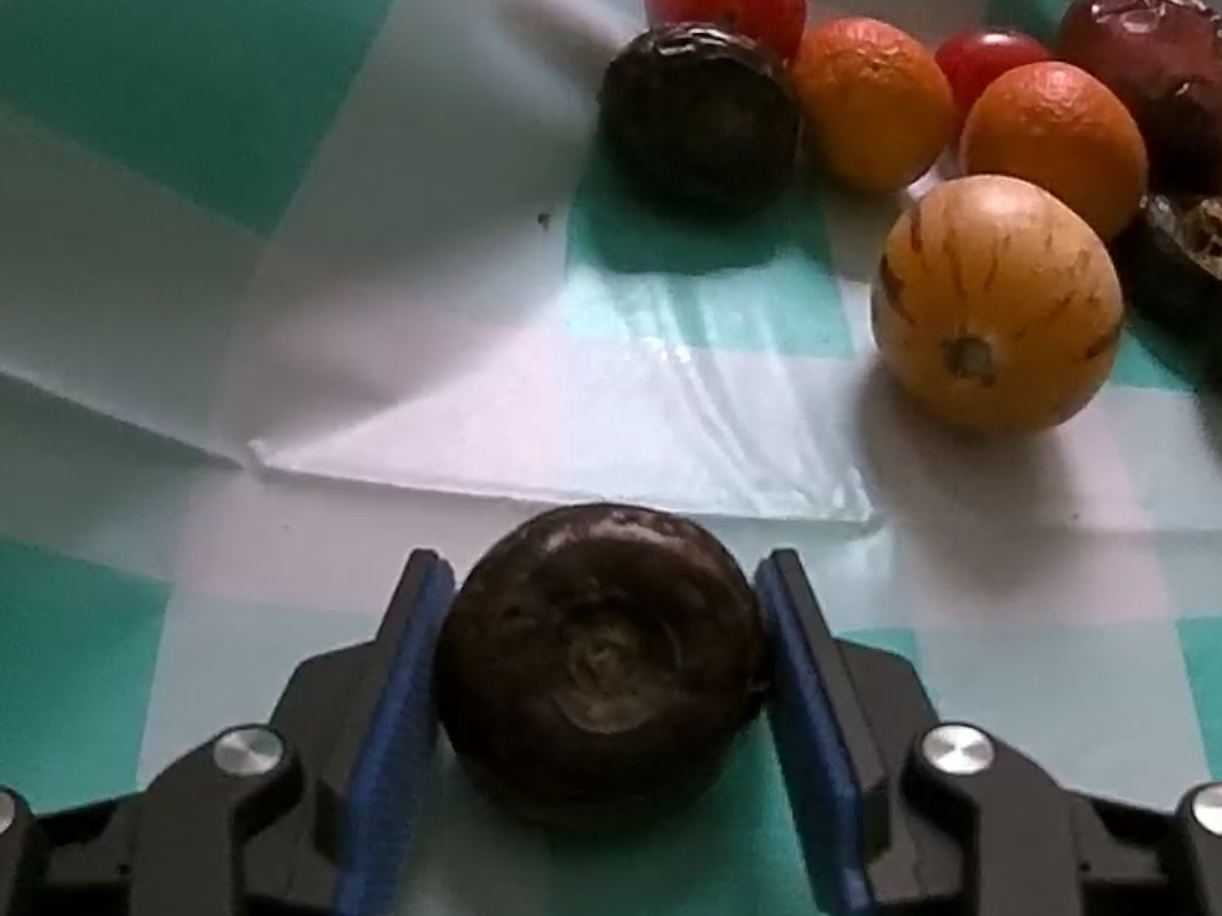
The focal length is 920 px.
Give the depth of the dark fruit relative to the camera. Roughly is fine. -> 10 cm.
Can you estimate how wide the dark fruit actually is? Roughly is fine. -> 4 cm.
